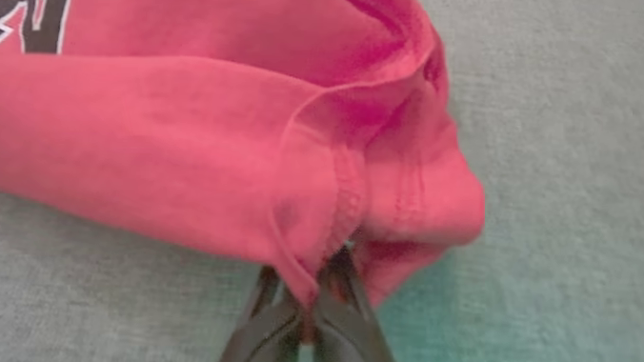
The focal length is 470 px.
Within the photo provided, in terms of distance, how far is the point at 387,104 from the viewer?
124 mm

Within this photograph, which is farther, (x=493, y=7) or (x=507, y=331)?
(x=493, y=7)

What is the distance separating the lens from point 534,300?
124 mm

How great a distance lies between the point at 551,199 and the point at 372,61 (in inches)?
2.71

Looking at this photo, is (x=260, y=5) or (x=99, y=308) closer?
(x=99, y=308)

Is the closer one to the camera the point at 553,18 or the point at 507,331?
the point at 507,331

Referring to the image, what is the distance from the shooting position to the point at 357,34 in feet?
0.489

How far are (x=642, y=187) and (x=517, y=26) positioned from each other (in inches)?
3.60

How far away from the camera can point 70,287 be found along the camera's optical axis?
0.127m

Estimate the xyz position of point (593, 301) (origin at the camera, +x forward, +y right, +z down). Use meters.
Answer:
(0.123, 0.071, 0.032)

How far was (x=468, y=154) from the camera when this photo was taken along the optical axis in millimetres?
155

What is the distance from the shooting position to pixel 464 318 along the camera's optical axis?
0.396 feet

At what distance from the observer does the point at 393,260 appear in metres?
0.117

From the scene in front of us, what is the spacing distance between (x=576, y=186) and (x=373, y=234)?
7.7cm

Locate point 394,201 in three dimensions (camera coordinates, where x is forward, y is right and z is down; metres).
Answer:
(0.113, 0.017, 0.005)

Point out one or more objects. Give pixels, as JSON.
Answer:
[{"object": "red jersey", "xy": [121, 85]}]

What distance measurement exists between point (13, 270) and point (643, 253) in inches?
7.06

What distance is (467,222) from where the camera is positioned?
11.1cm
